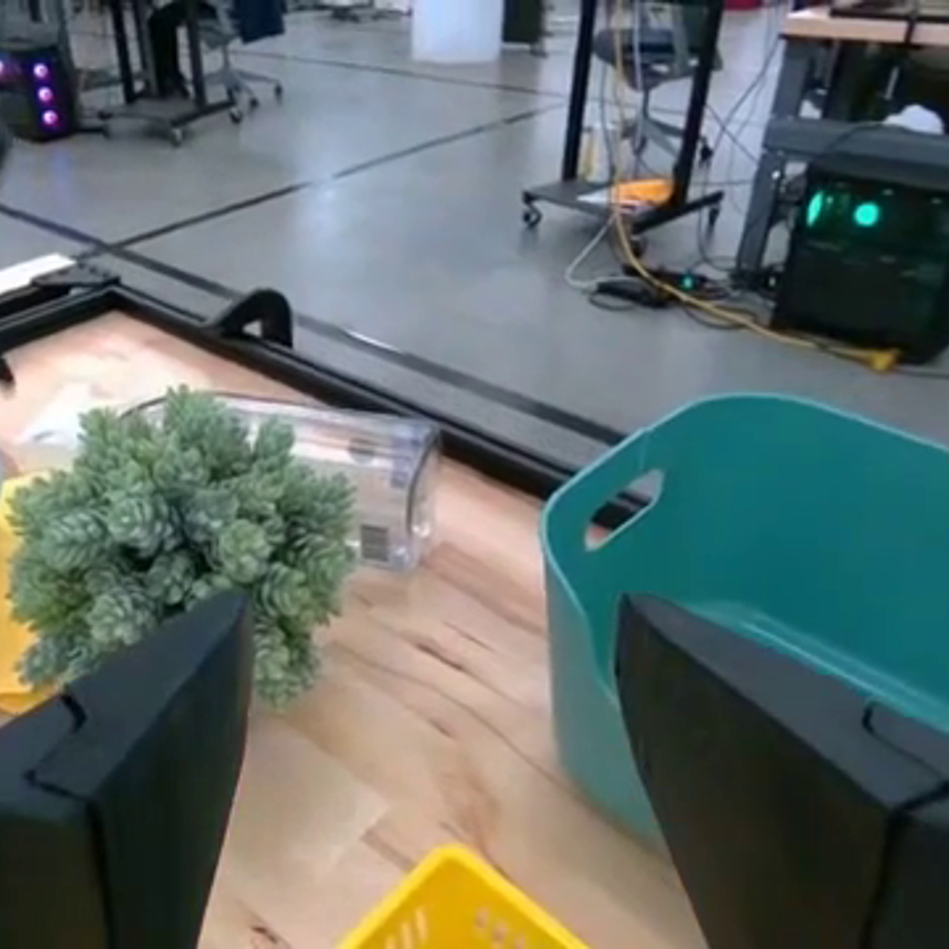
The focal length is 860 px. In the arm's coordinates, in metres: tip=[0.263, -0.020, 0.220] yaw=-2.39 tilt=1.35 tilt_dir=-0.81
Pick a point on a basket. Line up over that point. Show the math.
Basket: at (452, 908)
Spot straight below the gripper: below the picture
Gap right in the picture ≈ 0.013 m
Gap up in the picture ≈ 0.077 m
Picture right, in the arm's axes = (cos(yaw), sin(yaw)) = (cos(-2.39), sin(-2.39)) = (-0.731, -0.683)
Picture up, in the arm's axes = (-sin(yaw), cos(yaw)) = (0.683, -0.731)
Move = gap right × picture right + gap up × picture up = 0.013 × (-0.731, -0.683) + 0.077 × (0.683, -0.731) = (0.043, -0.065) m
New position = tip + move = (0.263, -0.020) + (0.043, -0.065) = (0.306, -0.085) m
Distance to move = √(0.043² + (-0.065)²) = 0.078 m
Already lined up (within 0.02 m)? 0.078 ≥ 0.02, so no
